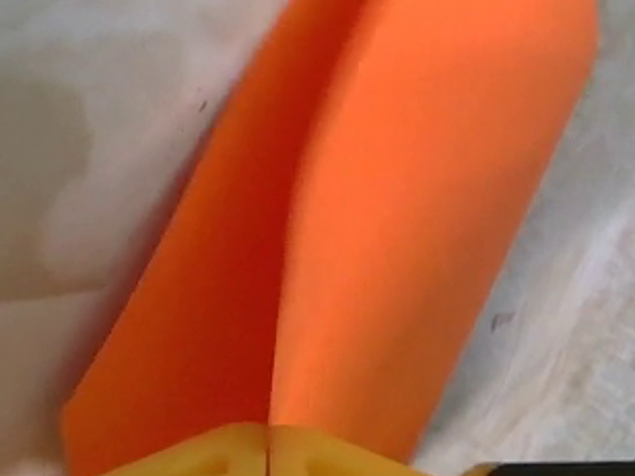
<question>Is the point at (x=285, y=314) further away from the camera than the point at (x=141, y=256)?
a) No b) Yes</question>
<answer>b</answer>
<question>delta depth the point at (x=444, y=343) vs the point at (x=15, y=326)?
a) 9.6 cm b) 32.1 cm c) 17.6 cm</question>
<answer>a</answer>
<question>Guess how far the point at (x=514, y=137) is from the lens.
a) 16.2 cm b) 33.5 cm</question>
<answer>a</answer>
